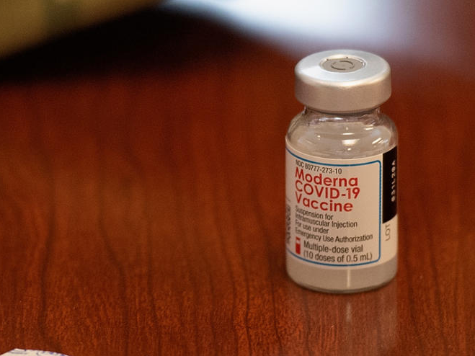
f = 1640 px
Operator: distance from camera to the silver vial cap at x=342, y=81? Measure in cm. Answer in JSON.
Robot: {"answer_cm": 34.4}
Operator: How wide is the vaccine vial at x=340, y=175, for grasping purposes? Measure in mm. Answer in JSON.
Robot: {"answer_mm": 24}
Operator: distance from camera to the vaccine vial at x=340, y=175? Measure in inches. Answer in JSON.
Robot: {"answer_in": 13.7}
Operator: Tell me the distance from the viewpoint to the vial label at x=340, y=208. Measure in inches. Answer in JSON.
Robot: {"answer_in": 13.8}
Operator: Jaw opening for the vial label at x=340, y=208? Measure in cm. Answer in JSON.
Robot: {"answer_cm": 2.5}
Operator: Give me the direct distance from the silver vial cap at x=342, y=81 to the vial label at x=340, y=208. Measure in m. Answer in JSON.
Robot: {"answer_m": 0.028}
